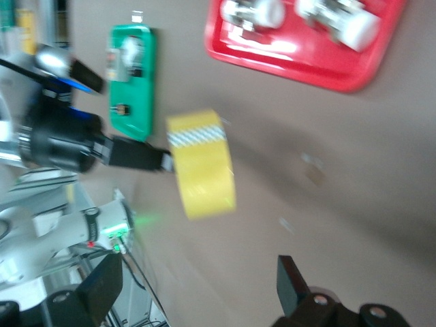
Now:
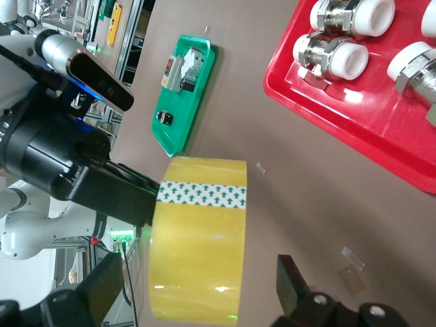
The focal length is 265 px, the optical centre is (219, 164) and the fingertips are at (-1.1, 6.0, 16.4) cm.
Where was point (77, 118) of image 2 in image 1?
[74, 108]
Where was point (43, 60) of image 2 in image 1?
[41, 70]
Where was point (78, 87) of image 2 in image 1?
[70, 86]
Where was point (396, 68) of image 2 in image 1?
[304, 9]
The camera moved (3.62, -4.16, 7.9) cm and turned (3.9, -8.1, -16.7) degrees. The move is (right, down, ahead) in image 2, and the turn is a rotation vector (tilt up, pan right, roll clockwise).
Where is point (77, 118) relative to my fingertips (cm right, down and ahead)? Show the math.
Same point in image 1: (74, 108)
Lens distortion: small
Corrected for the turn = (74, 108) rotated by (-3.9, 8.1, 16.7) degrees = (138, 98)
Parallax in x = 138 - 77 = 61 px
Pixels from centre = 138 - 219 = -81 px
Depth = (focal length · move right - pixels from centre · move ahead) / parallax = (265 · 3.62 - (-81) · 7.9) / 61 = (959.3 - (-639.9)) / 61 = 1599.2 / 61 = 26.2 cm
Right of the camera ≈ -14.2 cm
Down from the camera ≈ -4.6 cm
Offset = (right, down, depth) - fingertips = (-14.2, -4.6, 26.2) - (-1.1, 6.0, 16.4) = (-13.1, -10.6, 9.8) cm
Is that point where the fingertips would close? no
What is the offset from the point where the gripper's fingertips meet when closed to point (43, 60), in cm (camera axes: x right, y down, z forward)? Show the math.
Same point in image 1: (41, 70)
Lens distortion: small
Corrected for the turn = (41, 70) rotated by (-3.9, 8.1, 16.7) degrees = (122, 58)
Parallax in x = 122 - 43 = 79 px
Pixels from centre = 122 - 219 = -97 px
Depth = (focal length · move right - pixels from centre · move ahead) / parallax = (265 · 3.62 - (-97) · 7.9) / 79 = (959.3 - (-766.3)) / 79 = 1725.6 / 79 = 21.8 cm
Right of the camera ≈ -14.7 cm
Down from the camera ≈ -8.7 cm
Offset = (right, down, depth) - fingertips = (-14.7, -8.7, 21.8) - (-1.1, 6.0, 16.4) = (-13.6, -14.7, 5.4) cm
Is that point where the fingertips would close? no
